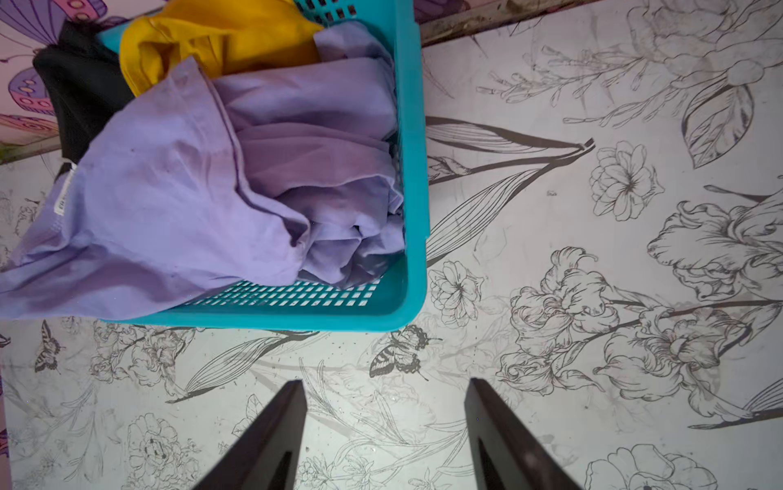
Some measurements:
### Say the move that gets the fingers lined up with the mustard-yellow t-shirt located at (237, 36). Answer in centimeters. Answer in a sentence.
For a straight-on approach to the mustard-yellow t-shirt, shift the end effector 11.6 cm left and 12.4 cm up.

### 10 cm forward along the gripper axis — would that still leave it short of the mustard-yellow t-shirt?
yes

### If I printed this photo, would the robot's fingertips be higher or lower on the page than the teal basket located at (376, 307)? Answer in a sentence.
The robot's fingertips are lower in the photo.

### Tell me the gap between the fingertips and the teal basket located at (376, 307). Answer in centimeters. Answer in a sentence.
The separation between the fingertips and the teal basket measures 11.5 cm.

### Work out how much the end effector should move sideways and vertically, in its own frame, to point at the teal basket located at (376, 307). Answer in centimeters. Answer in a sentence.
The sideways and vertical offset from the gripper's axis to the teal basket located at (376, 307) is 0.8 cm left and 4.8 cm down.

